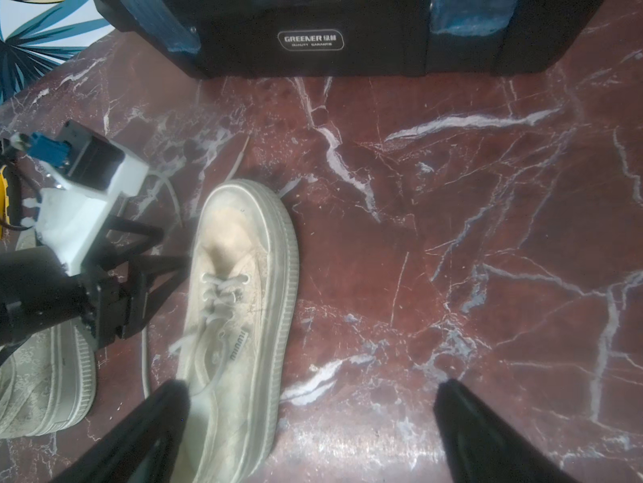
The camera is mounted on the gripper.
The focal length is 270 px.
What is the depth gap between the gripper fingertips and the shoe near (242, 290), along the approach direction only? 12.7 cm from the fingertips.
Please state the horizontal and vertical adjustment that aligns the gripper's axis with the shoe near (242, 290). The gripper should go 5.9 cm to the left and 5.4 cm down.
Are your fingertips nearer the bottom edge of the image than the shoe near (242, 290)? Yes.
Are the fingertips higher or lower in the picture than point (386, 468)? The fingertips are higher in the picture.
